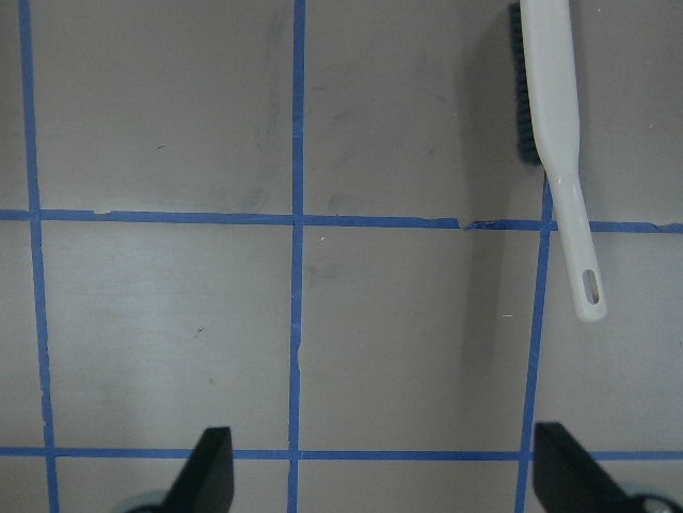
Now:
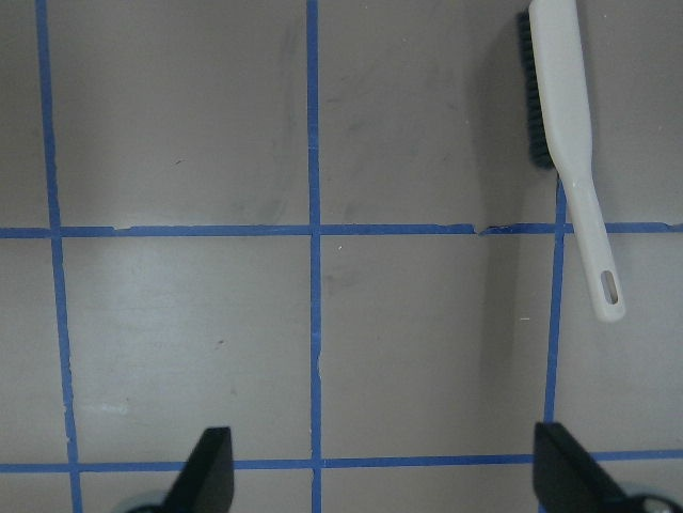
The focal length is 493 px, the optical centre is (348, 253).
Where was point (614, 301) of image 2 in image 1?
[595, 301]
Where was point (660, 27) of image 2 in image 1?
[654, 23]
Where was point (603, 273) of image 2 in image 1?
[585, 272]
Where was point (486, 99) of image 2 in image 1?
[474, 92]
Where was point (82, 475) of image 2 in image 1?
[58, 459]
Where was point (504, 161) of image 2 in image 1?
[491, 156]
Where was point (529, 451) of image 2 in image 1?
[508, 449]
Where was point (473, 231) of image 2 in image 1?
[457, 226]
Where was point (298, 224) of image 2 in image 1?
[280, 214]
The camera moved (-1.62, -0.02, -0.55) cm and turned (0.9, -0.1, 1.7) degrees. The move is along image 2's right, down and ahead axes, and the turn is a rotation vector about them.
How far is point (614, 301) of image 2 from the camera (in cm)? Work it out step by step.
In image 1: (595, 301)
Lens distortion: small
Without the rotation = (595, 301) rotated by (-0.9, 0.1, -1.7) degrees = (598, 301)
Parallax in x = 598 - 614 = -16 px
Pixels from centre = 598 - 348 = 250 px
Depth = (focal length * move right - pixels from centre * move ahead) / parallax = (493 * (-1.62) - 250 * (-0.55)) / (-16) = (-798.66 - (-137.5)) / (-16) = -661.16 / (-16) = 41.3 cm
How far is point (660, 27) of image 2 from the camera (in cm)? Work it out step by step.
In image 1: (654, 23)
Lens distortion: small
Without the rotation = (654, 23) rotated by (-0.9, 0.1, -1.7) degrees = (646, 23)
Parallax in x = 646 - 660 = -14 px
Pixels from centre = 646 - 348 = 298 px
Depth = (focal length * move right - pixels from centre * move ahead) / parallax = (493 * (-1.62) - 298 * (-0.55)) / (-14) = (-798.66 - (-163.9)) / (-14) = -634.76 / (-14) = 45.3 cm
